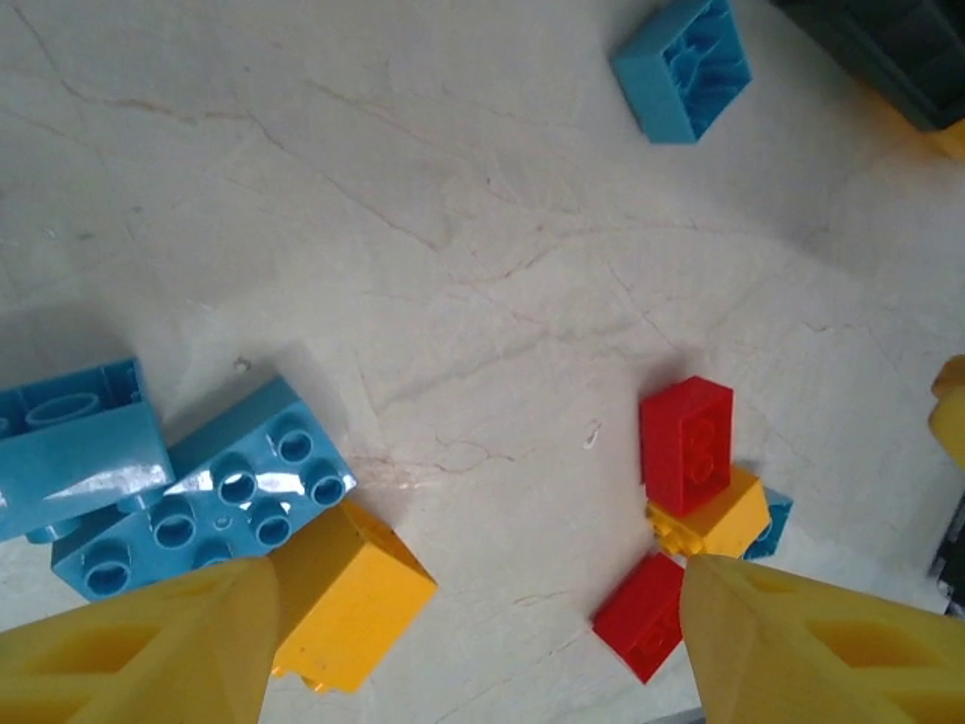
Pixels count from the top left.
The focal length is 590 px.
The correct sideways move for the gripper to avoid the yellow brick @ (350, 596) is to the right.
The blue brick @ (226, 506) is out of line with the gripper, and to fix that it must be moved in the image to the right.
